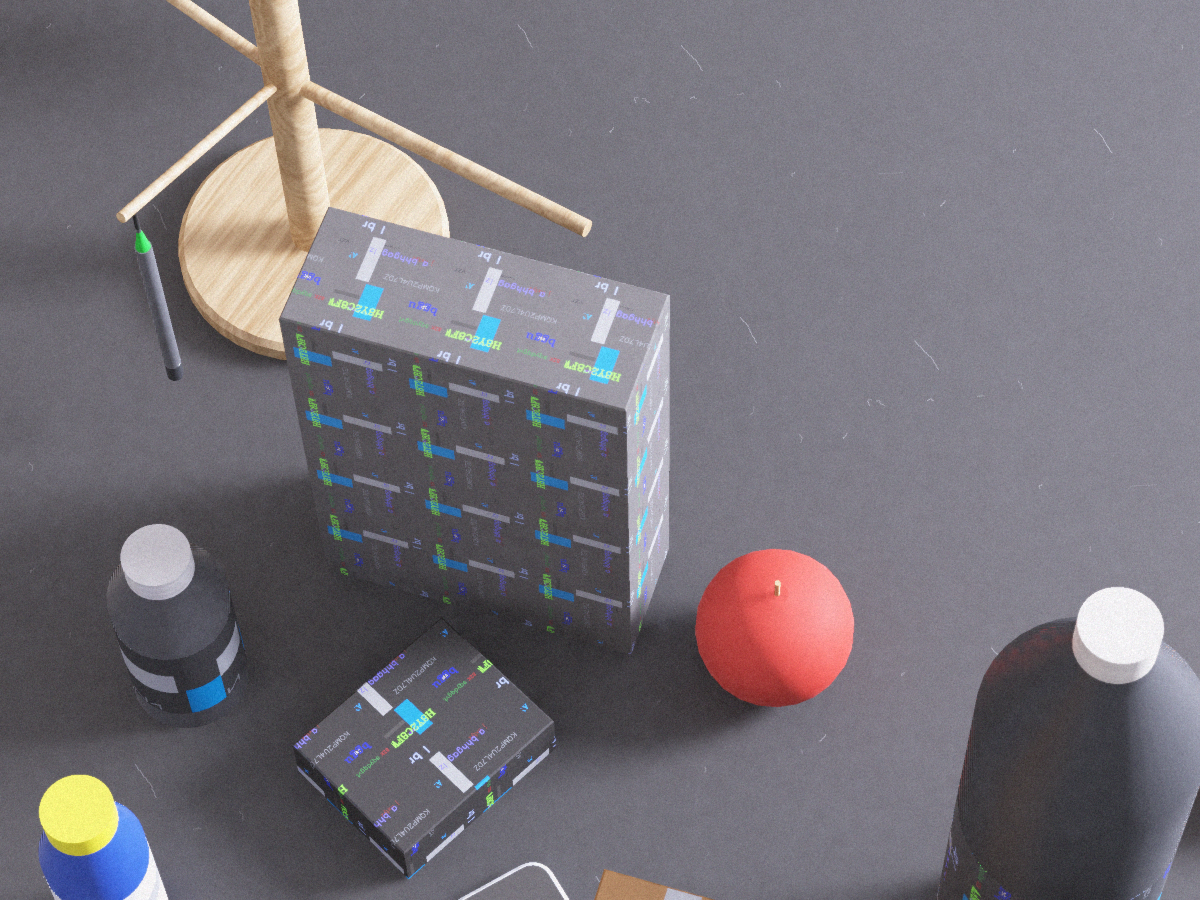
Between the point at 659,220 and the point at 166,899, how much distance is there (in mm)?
429

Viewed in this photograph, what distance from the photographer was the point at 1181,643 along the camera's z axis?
1.434 metres

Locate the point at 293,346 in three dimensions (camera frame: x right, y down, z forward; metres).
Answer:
(-0.126, -0.043, 1.289)

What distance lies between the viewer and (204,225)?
5.063ft

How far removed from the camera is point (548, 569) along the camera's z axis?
1387 millimetres

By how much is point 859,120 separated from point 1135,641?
0.553 meters

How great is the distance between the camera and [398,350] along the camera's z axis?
1.264 m

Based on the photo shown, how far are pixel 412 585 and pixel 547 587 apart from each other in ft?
0.249

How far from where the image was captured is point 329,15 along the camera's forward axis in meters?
1.626

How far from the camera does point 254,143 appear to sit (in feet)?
5.150

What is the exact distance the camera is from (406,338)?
4.155 feet

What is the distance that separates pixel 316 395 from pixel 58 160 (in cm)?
32.9

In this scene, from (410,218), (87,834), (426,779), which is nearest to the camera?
(87,834)

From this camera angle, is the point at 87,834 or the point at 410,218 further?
the point at 410,218

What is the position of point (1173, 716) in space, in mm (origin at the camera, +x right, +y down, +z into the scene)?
(206, 96, 1124)

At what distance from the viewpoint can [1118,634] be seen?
108.9cm

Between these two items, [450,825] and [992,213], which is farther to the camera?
[992,213]
